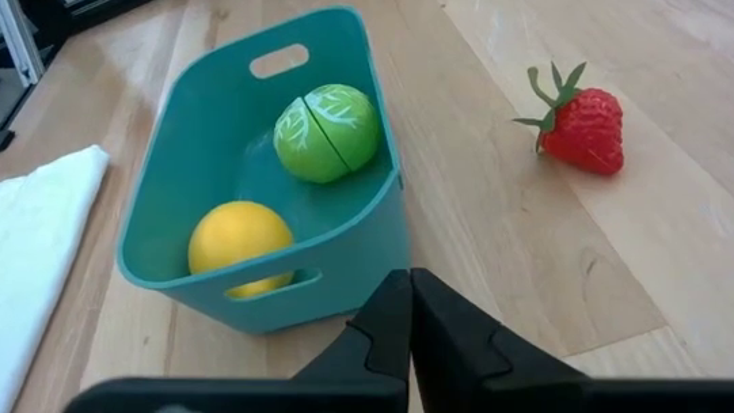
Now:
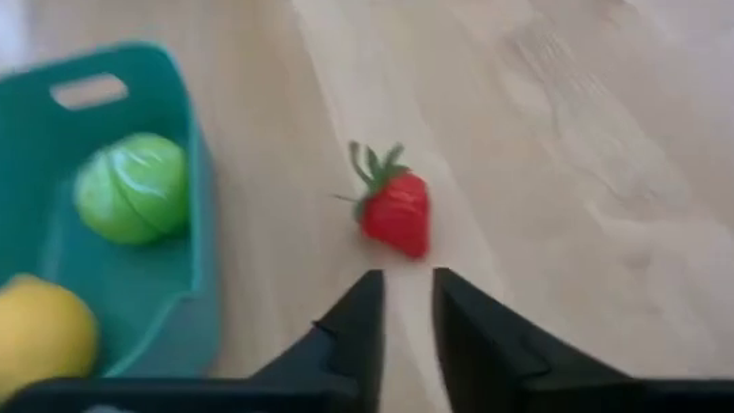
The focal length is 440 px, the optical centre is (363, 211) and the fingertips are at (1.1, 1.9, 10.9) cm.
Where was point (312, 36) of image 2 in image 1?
[458, 13]
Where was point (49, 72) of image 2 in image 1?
[249, 41]
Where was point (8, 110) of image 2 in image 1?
[214, 80]
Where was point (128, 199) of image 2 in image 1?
[323, 130]
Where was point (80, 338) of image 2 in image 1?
[283, 237]
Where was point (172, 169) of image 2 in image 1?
[361, 104]
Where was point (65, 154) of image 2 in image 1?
[255, 116]
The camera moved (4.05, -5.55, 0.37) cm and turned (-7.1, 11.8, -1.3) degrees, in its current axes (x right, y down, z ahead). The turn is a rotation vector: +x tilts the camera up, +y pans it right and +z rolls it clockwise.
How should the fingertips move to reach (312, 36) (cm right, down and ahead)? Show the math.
Match in image 1: (458, 13)
Lens distortion: small
With the camera's turn undone = (458, 13) rotated by (7.1, -11.8, 1.3) degrees = (374, -50)
Parallax in y = -50 - 36 = -86 px
Pixels from centre = -50 - 211 = -261 px
Depth = (focal length · move down - pixels from centre · move ahead) / parallax = (440 · (-5.55) - (-261) · 0.37) / (-86) = (-2442 - (-96.57)) / (-86) = -2345.43 / (-86) = 27.3 cm
Right of the camera = (x - centre x) · depth / focal length = (312 - 363) · 27.3 / 440 = -3.2 cm
Down from the camera = (y - centre y) · depth / focal length = (36 - 211) · 27.3 / 440 = -10.9 cm
From the fingertips = (right, down, depth) - fingertips = (-3.2, -10.9, 27.3) - (1.1, 1.9, 10.9) = (-4.3, -12.8, 16.4) cm
Between the fingers? no
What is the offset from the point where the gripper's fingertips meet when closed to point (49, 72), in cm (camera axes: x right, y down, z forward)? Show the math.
Match in image 1: (249, 41)
Lens distortion: small
With the camera's turn undone = (249, 41) rotated by (7.1, -11.8, 1.3) degrees = (140, -47)
Parallax in y = -47 - 72 = -119 px
Pixels from centre = -47 - 211 = -258 px
Depth = (focal length · move down - pixels from centre · move ahead) / parallax = (440 · (-5.55) - (-258) · 0.37) / (-119) = (-2442 - (-95.46)) / (-119) = -2346.54 / (-119) = 19.7 cm
Right of the camera ≈ -14.3 cm
Down from the camera ≈ -6.3 cm
From the fingertips = (right, down, depth) - fingertips = (-14.3, -6.3, 19.7) - (1.1, 1.9, 10.9) = (-15.4, -8.2, 8.8) cm
Between the fingers? no
